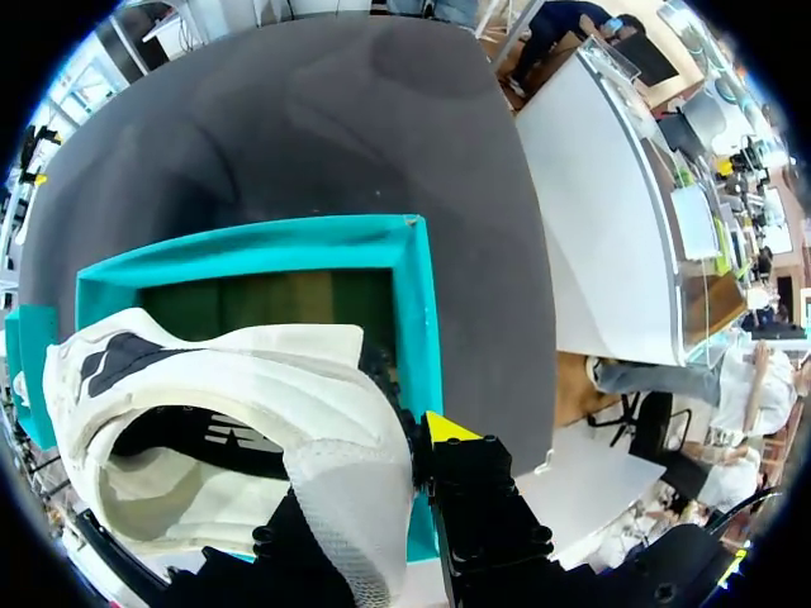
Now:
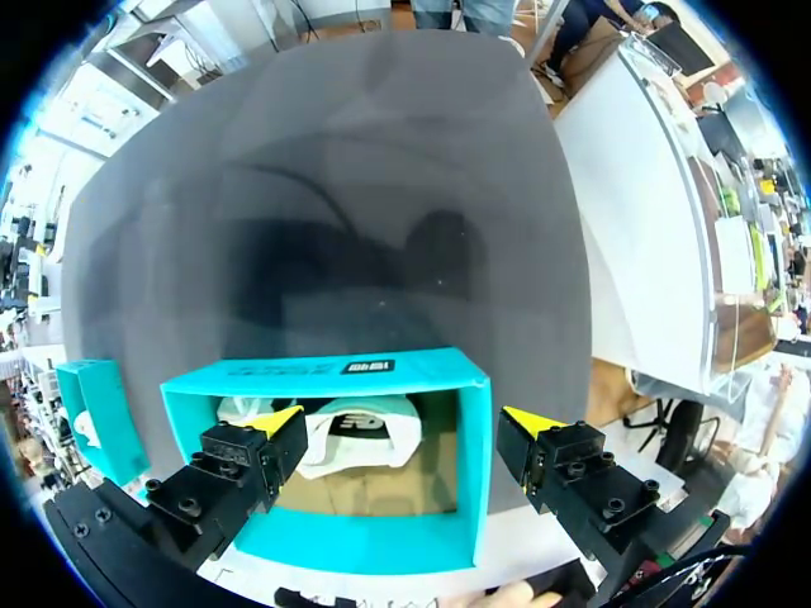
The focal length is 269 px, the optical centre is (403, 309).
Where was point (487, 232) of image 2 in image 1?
[428, 154]
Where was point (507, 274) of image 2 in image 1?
[450, 191]
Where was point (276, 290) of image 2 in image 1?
[213, 202]
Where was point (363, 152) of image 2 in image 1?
[318, 91]
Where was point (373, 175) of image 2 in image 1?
[323, 107]
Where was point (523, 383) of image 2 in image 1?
[476, 310]
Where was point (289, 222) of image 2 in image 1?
[239, 143]
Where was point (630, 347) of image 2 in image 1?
[591, 331]
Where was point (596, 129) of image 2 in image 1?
[551, 123]
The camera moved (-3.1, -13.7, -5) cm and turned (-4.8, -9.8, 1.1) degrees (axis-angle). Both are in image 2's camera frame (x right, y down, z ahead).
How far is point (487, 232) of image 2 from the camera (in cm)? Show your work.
In image 1: (428, 154)
Lens distortion: too large to triangulate
Depth by eye ~ 34.9 cm
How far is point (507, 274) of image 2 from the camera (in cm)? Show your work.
In image 1: (450, 191)
Lens distortion: too large to triangulate
Depth by eye ~ 35.2 cm
